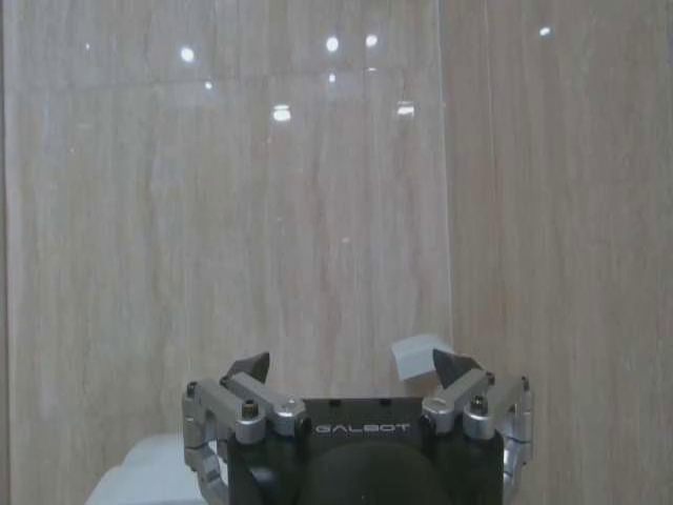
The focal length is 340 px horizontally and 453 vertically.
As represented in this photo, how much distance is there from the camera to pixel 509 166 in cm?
51.2

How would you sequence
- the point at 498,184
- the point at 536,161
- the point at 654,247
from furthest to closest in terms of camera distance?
the point at 498,184, the point at 536,161, the point at 654,247

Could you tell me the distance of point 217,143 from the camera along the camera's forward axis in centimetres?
81.1

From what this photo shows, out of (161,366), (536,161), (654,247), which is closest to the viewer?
(654,247)

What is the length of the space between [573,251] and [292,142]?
607mm

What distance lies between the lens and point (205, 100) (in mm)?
818

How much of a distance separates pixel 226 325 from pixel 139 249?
251 mm

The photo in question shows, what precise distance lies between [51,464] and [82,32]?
0.77 meters

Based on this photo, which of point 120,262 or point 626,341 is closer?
point 626,341

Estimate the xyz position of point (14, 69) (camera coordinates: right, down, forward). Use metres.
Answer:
(-0.796, -0.334, 0.810)

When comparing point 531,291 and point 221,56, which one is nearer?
point 531,291

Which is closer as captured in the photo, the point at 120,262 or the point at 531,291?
the point at 531,291

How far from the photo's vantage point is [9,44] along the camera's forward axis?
813 mm

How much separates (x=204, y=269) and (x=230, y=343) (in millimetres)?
143

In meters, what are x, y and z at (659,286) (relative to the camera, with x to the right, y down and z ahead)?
(0.268, 0.021, 0.279)

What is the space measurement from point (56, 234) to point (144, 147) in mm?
262

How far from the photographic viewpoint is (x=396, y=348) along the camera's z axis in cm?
68.0

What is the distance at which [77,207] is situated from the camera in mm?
802

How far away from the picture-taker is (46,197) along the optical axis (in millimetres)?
807

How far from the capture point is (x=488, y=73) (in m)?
0.57

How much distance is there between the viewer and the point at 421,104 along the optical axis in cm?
82.2

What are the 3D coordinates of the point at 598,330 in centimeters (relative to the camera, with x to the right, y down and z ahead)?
(26.9, 6.1, 34.6)

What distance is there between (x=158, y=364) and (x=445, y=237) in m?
0.70
